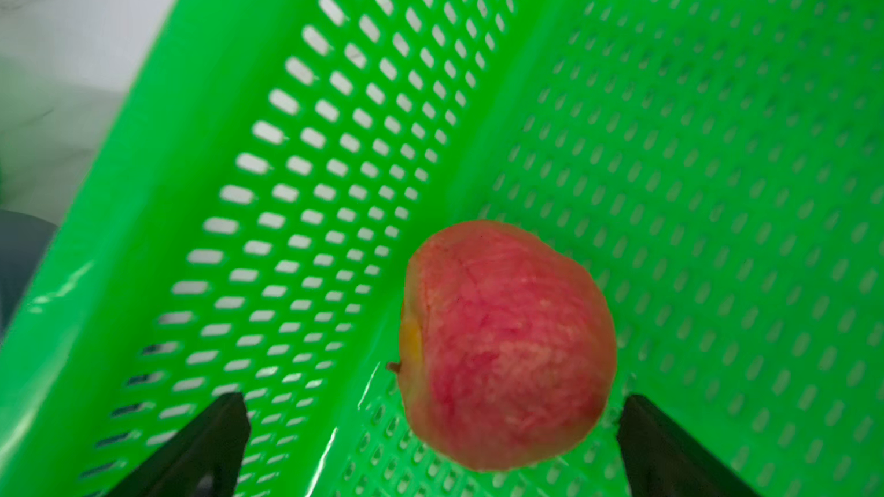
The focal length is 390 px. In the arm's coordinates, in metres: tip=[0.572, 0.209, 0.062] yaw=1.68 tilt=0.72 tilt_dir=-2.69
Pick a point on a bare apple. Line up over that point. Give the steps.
Bare apple: pixel (507, 345)
Spot straight below the gripper: (434, 425)
Offset right in the image ≈ 0.020 m
Offset up in the image ≈ 0.020 m
Image right, in the arm's axes = (cos(yaw), sin(yaw)) = (cos(1.68), sin(1.68)) = (-0.109, 0.994)
Image up, in the arm's axes = (-sin(yaw), cos(yaw)) = (-0.994, -0.109)
Move = offset right · image right + offset up · image up = 0.020 · (-0.109, 0.994) + 0.020 · (-0.994, -0.109) = (-0.022, 0.018) m
Target = tip + move = (0.572, 0.209) + (-0.022, 0.018) = (0.550, 0.227) m
Length of the move = √((-0.022)² + 0.018²) = 0.028 m
Lined up before the move (within 0.02 m)? 0.028 ≥ 0.02, so no
